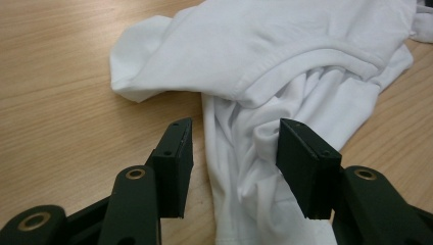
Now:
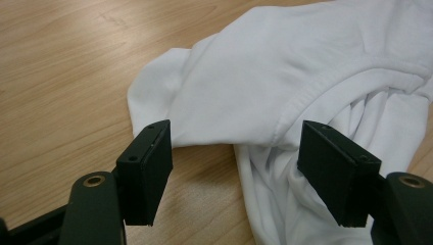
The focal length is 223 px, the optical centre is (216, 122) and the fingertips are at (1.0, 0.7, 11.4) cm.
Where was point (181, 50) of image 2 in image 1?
[163, 18]
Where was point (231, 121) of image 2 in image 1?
[199, 73]
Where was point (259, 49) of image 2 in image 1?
[233, 19]
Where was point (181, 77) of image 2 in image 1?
[161, 40]
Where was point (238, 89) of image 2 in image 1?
[209, 49]
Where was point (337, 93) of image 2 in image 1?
[296, 62]
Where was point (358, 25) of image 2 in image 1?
[328, 14]
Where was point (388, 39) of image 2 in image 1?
[352, 29]
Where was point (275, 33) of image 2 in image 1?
[249, 8]
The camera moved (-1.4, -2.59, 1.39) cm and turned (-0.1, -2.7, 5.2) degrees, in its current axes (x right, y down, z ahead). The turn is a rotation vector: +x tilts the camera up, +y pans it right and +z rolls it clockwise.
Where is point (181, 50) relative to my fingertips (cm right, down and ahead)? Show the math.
Match in image 1: (163, 18)
Lens distortion: small
Without the rotation = (163, 18) rotated by (0.1, 2.7, -5.2) degrees = (165, 23)
Shift in y = 23 − 50 = -27 px
Pixels from centre = 23 − 122 = -99 px
Depth = (focal length × move down − pixels from centre × move ahead) / shift = (223 × (-2.59) − (-99) × 1.39) / (-27) = (-577.57 − (-137.61)) / (-27) = -439.96 / (-27) = 16.3 cm
Right of the camera = (x − centre x) × depth / focal length = (181 − 216) × 16.3 / 223 = -2.6 cm
Down from the camera = (y − centre y) × depth / focal length = (50 − 122) × 16.3 / 223 = -5.3 cm
Offset = (right, down, depth) − fingertips = (-2.6, -5.3, 16.3) − (1.0, 0.7, 11.4) = (-3.6, -6.0, 4.9) cm
Between the fingers? no
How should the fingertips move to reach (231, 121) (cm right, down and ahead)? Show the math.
Match in image 1: (199, 73)
Lens distortion: small
Without the rotation = (199, 73) rotated by (0.1, 2.7, -5.2) degrees = (205, 74)
Shift in y = 74 − 121 = -47 px
Pixels from centre = 74 − 122 = -48 px
Depth = (focal length × move down − pixels from centre × move ahead) / shift = (223 × (-2.59) − (-48) × 1.39) / (-47) = (-577.57 − (-66.72)) / (-47) = -510.85 / (-47) = 10.9 cm
Right of the camera = (x − centre x) × depth / focal length = (231 − 216) × 10.9 / 223 = 0.7 cm
Down from the camera = (y − centre y) × depth / focal length = (121 − 122) × 10.9 / 223 = 0.0 cm
Offset = (right, down, depth) − fingertips = (0.7, 0.0, 10.9) − (1.0, 0.7, 11.4) = (-0.3, -0.7, -0.5) cm
Between the fingers? yes
